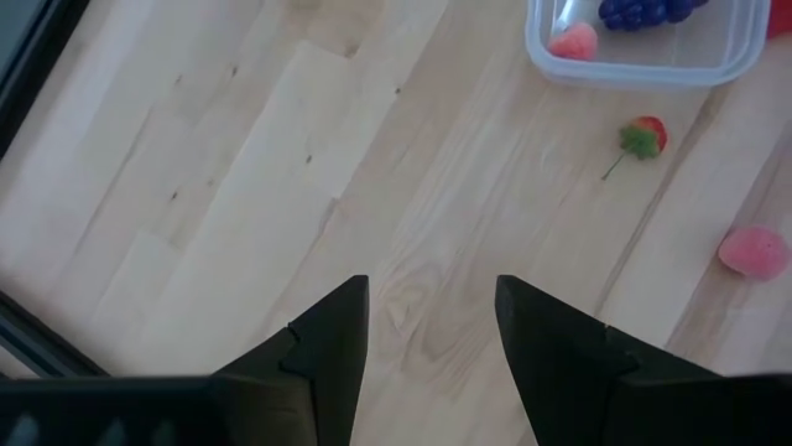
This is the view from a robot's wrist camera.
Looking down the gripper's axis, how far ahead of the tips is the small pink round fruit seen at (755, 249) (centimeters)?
Around 11.3 cm forward.
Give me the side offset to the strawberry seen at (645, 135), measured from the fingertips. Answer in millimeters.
141 mm right, approximately.
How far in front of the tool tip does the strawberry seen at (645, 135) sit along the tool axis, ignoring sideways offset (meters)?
0.153 m in the pointing direction.
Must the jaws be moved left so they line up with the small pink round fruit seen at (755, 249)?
No.
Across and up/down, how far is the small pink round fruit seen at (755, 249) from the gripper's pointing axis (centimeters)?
You'd move 19.3 cm right and 3.5 cm down.
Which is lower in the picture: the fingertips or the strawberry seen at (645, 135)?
In the picture, the fingertips appear lower than the strawberry seen at (645, 135).
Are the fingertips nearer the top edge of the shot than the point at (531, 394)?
Yes.
